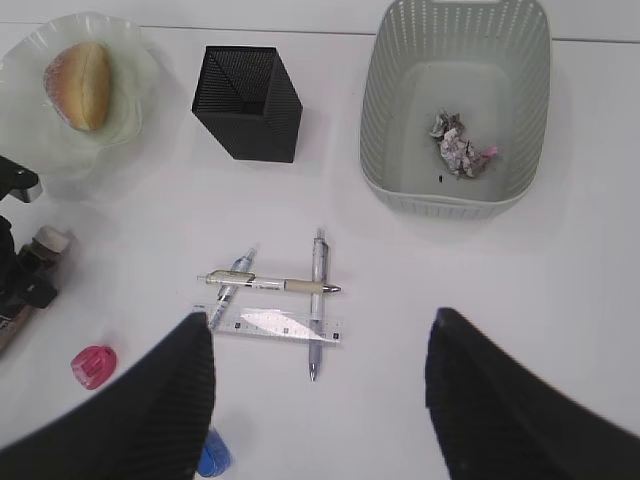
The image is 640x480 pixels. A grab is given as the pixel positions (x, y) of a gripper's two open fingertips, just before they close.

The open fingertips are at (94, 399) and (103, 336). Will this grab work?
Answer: Yes

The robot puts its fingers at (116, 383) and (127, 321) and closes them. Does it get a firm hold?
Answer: No

